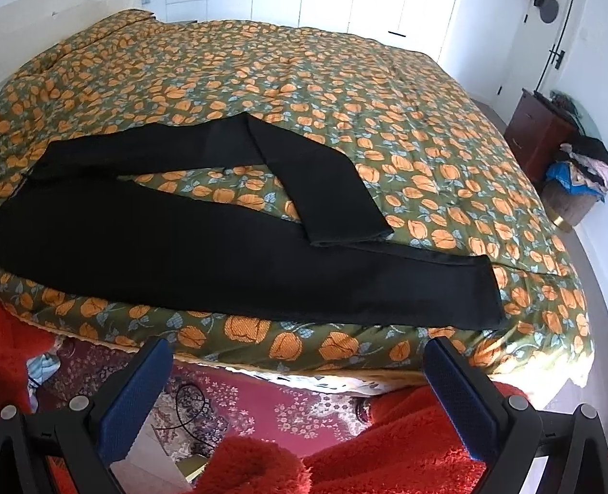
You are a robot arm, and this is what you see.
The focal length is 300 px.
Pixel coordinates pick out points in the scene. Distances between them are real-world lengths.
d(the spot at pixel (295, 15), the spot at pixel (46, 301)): 95.3 inches
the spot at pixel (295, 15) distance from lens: 70.6 inches
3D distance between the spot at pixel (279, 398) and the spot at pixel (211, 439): 8.2 inches
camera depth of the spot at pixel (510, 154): 29.2 inches
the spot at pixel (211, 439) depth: 23.4 inches
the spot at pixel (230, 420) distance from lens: 25.0 inches
